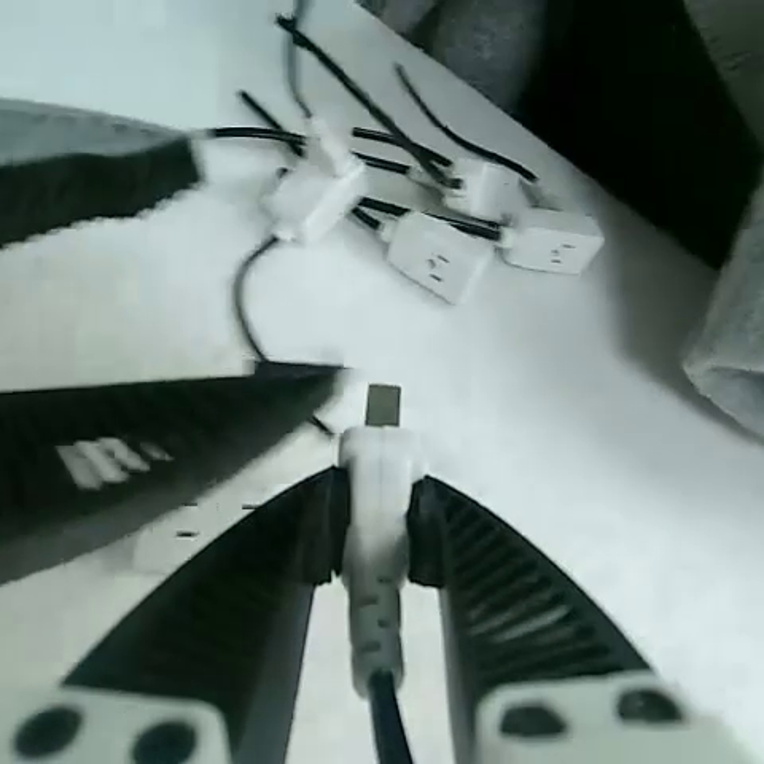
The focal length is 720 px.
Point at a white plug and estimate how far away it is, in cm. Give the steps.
Pixel: (322, 190)
Opposite edges: (289, 240), (345, 145)
Apparent size = √((345 − 289)² + (240 − 145)²) = 110 px
True size ≈ 5.7 cm
Depth = focal length × true size / apparent size = 720 × 5.7 / 110 = 37.3 cm
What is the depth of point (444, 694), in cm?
26.7
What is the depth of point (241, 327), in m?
0.326
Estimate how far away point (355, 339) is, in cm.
33.9
